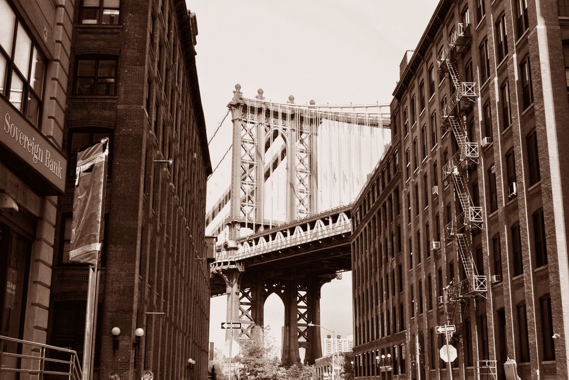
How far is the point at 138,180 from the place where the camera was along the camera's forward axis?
2998cm

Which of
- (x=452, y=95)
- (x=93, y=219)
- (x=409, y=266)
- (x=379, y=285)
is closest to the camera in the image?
(x=93, y=219)

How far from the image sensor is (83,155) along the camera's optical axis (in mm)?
17312

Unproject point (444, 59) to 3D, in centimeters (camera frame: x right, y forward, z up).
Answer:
(1026, 4553, 834)

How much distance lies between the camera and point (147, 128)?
103ft

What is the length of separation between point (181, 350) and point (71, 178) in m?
26.4

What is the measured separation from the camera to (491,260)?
38188 millimetres

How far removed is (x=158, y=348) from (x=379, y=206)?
122ft

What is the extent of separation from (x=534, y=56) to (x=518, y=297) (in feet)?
37.2

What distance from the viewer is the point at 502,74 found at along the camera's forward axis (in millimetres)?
36938

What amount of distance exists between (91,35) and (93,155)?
15951mm

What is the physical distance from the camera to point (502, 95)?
3712 centimetres

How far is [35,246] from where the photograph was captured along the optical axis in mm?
17531

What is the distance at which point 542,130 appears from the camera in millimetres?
31125

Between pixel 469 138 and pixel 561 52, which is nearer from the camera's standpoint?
pixel 561 52

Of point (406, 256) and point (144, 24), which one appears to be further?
point (406, 256)

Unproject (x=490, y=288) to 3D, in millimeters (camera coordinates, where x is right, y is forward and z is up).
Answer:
(10949, 37844, -5240)

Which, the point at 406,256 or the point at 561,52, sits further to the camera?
the point at 406,256

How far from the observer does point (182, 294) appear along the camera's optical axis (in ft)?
173

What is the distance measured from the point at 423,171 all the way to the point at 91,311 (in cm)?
4060

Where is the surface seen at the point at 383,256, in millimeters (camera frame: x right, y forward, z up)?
(9558, 68438, -6408)

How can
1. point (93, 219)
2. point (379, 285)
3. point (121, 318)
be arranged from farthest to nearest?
point (379, 285) > point (121, 318) > point (93, 219)

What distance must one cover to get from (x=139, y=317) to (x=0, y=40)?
18.4 meters
